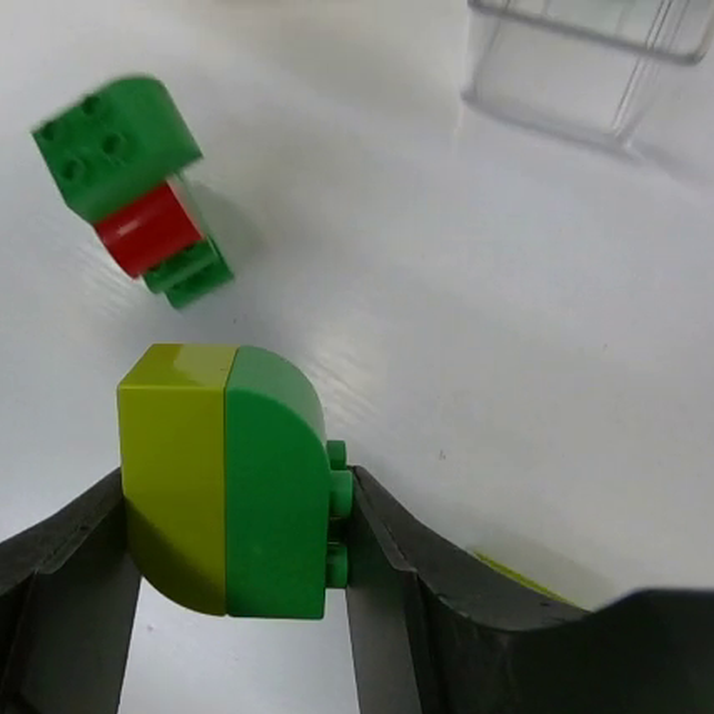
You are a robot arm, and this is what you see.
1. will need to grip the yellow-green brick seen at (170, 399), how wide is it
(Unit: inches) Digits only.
0.7
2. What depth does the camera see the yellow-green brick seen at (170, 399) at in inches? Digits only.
4.5
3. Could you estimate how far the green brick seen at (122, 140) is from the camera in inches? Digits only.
8.3
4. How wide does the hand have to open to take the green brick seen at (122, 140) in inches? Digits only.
1.9
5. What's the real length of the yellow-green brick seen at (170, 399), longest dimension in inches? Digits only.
2.0
